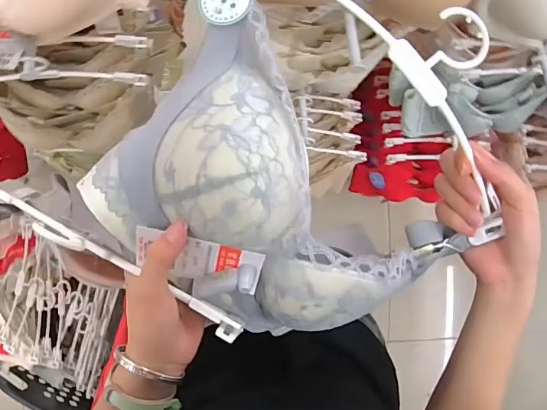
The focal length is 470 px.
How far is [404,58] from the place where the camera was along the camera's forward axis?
302 millimetres

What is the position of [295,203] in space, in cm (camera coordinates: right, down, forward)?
(1.4, -0.1, 29.8)

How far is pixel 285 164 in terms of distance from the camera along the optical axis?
0.293 m

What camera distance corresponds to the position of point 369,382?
0.461m

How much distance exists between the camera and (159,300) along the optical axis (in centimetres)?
30.7

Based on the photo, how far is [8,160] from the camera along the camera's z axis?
948 mm

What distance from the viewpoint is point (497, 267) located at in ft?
1.109

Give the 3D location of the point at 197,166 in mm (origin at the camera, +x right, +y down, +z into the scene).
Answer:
(-46, -23, 286)

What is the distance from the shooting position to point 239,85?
0.300 metres

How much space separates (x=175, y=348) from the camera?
1.080 ft

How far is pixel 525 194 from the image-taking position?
1.022 ft

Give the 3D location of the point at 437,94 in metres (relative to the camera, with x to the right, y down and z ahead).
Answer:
(0.117, -0.076, 0.306)
